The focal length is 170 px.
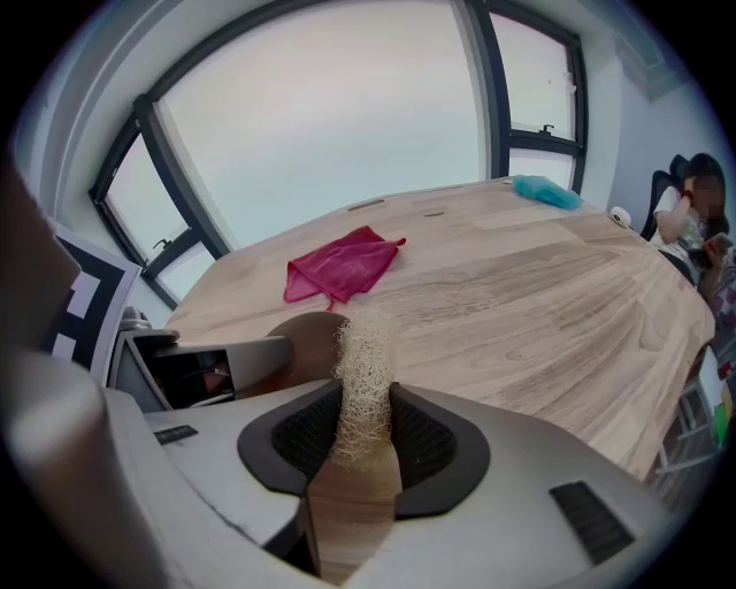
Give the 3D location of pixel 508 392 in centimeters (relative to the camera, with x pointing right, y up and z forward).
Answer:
(10.9, -7.7, 10.2)

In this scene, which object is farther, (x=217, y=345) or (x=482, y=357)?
(x=482, y=357)

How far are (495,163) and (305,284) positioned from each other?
107.3 centimetres

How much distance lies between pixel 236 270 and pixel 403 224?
0.450 metres

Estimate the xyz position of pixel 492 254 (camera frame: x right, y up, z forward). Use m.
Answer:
(0.176, 0.055, 0.211)

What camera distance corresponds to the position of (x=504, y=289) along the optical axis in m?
0.168

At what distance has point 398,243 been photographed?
246mm

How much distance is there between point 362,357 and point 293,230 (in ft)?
1.719

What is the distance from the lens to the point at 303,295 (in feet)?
0.817

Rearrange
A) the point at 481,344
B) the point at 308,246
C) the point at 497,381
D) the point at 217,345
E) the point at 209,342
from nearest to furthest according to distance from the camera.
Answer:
the point at 217,345, the point at 497,381, the point at 481,344, the point at 209,342, the point at 308,246

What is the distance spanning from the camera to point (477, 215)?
0.301m

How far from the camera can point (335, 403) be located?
94mm

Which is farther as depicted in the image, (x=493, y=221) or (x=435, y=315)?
(x=493, y=221)

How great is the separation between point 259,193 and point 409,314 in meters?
0.938

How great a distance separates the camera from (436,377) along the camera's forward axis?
0.423ft

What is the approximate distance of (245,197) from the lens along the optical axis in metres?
0.703

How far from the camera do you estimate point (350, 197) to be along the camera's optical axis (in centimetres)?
79.1

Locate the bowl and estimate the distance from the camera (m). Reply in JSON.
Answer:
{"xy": [303, 344], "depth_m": 0.133}
